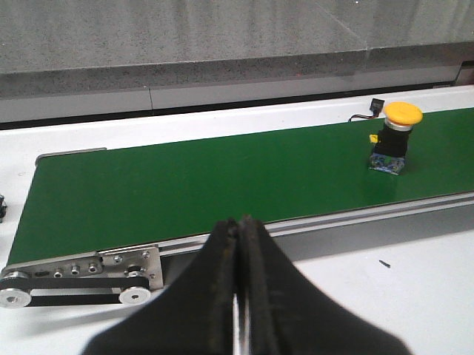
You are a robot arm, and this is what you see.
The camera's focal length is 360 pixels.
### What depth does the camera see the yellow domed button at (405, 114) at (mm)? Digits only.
380

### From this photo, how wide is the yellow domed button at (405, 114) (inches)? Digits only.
1.4

